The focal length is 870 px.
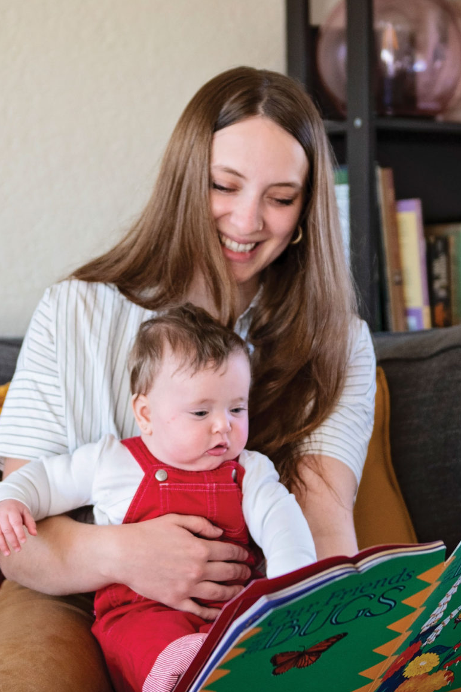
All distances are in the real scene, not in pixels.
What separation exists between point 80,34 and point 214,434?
4.17ft

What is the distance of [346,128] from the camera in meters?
2.11

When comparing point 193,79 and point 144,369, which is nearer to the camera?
point 144,369

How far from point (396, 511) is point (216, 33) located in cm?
130

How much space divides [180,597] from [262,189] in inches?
24.6

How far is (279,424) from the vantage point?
1354 millimetres

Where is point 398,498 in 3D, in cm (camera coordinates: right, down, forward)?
(29, 26, 150)

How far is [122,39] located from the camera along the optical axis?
2.09 metres

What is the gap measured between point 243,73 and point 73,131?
750 millimetres

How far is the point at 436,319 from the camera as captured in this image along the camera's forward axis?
225 centimetres

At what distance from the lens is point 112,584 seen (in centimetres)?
117

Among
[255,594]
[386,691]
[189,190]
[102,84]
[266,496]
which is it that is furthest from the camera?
[102,84]

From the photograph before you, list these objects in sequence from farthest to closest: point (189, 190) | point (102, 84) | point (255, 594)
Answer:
1. point (102, 84)
2. point (189, 190)
3. point (255, 594)

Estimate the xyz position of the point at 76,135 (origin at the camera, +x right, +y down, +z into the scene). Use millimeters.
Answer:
(-358, -490, 2058)

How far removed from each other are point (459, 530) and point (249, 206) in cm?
64

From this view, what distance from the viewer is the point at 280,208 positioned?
1.39 m

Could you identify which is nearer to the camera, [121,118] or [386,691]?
[386,691]

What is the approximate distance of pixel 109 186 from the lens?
2102 millimetres

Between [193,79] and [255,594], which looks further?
[193,79]

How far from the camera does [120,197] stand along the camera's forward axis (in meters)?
2.12

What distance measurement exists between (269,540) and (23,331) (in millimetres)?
1155

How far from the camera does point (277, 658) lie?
0.75m

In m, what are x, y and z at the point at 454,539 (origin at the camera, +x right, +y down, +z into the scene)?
(0.37, 0.32, 1.45)
